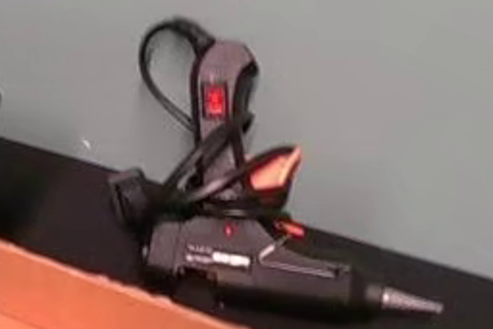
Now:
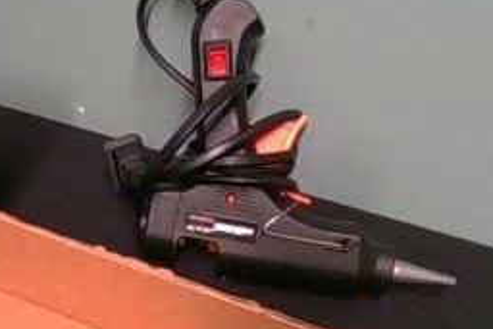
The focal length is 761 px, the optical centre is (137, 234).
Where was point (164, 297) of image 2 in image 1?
[163, 324]
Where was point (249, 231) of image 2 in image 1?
[245, 261]
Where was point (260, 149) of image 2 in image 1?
[256, 183]
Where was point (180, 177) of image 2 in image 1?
[179, 210]
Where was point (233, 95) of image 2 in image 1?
[230, 132]
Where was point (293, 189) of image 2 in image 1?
[287, 220]
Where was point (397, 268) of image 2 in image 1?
[386, 296]
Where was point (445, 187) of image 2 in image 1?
[433, 217]
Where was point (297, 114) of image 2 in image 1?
[290, 149]
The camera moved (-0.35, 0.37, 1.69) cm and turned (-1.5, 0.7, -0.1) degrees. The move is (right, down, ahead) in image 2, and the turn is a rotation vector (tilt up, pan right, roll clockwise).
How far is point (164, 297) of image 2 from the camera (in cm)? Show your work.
In image 1: (163, 324)
Lens distortion: small
Without the rotation = (163, 324) rotated by (1.5, -0.7, 0.1) degrees = (153, 304)
Shift in x = 153 - 164 = -11 px
Pixels from centre = 153 - 137 = 16 px
Depth = (focal length * move right - pixels from centre * move ahead) / shift = (761 * (-0.35) - 16 * 1.69) / (-11) = (-266.35 - 27.04) / (-11) = -293.39 / (-11) = 26.7 cm
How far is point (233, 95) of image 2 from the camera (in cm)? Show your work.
In image 1: (230, 132)
Lens distortion: small
Without the rotation = (230, 132) rotated by (1.5, -0.7, 0.1) degrees = (221, 112)
Shift in y = 112 - 95 = 17 px
Pixels from centre = 112 - 234 = -122 px
Depth = (focal length * move down - pixels from centre * move ahead) / shift = (761 * 0.37 - (-122) * 1.69) / 17 = (281.57 - (-206.18)) / 17 = 487.75 / 17 = 28.7 cm
